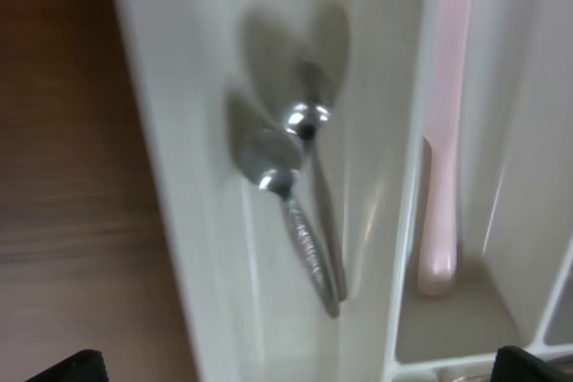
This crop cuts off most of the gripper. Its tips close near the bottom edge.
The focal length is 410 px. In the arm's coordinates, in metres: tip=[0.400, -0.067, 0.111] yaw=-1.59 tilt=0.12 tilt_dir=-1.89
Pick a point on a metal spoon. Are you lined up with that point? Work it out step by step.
Metal spoon: at (269, 158)
Spot straight below the gripper: (274, 189)
Error right in the image ≈ -0.002 m
Error up in the image ≈ 0.016 m
Image right, in the arm's axes = (cos(yaw), sin(yaw)) = (cos(-1.59), sin(-1.59)) = (-0.019, -1.000)
Image up, in the arm's axes = (-sin(yaw), cos(yaw)) = (1.000, -0.019)
Move = error right · image right + error up · image up = -0.002 · (-0.019, -1.000) + 0.016 · (1.000, -0.019) = (0.016, 0.002) m
Target = tip + move = (0.400, -0.067) + (0.016, 0.002) = (0.416, -0.065) m
Distance to move = √(0.016² + 0.002²) = 0.016 m
Lined up (within 0.02 m)? 0.016 < 0.02, so yes
